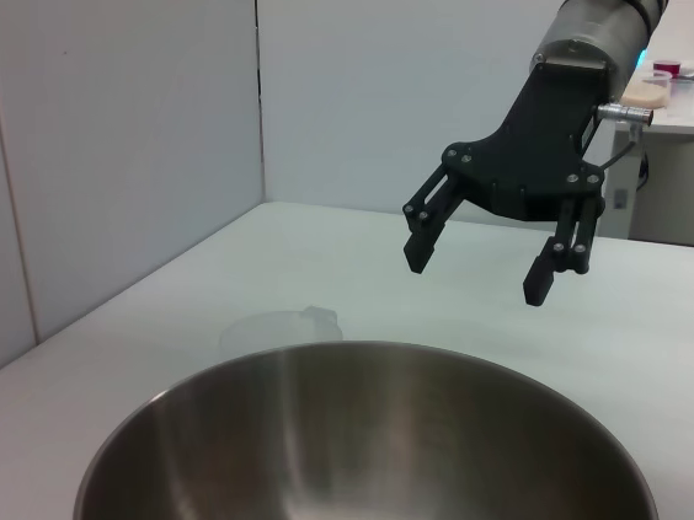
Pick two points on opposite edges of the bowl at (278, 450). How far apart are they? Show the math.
Actual span: about 21.6 cm
Edge pixels: (91, 464), (634, 464)
Span in the image = 634 - 91 = 543 px
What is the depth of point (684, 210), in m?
1.88
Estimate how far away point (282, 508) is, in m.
0.38
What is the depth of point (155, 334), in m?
0.59
